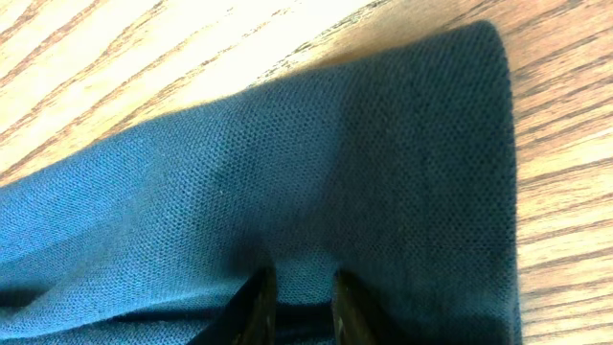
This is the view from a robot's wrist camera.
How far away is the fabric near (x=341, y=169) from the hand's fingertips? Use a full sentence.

The distance separating the fabric from the fingertips is 41 millimeters.

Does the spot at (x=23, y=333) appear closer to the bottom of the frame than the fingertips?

Yes.

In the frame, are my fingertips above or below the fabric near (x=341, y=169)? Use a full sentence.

The fingertips appear below the fabric near (x=341, y=169) in the frame.

